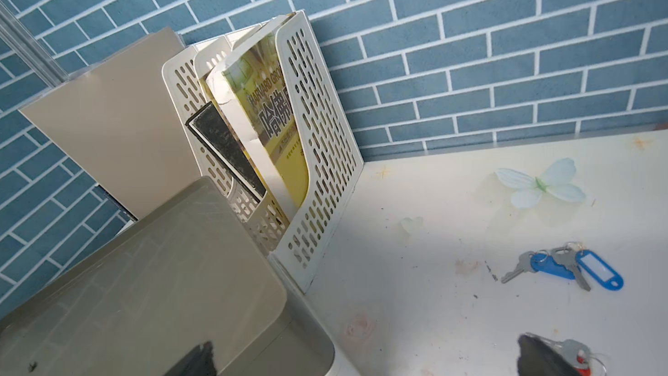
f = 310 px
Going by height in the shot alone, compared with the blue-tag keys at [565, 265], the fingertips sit lower.
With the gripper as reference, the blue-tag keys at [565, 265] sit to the right.
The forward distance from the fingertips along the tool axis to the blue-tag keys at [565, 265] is 8.3 in.
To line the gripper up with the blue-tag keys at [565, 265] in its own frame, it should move 9.2 in right and 6.0 in down.
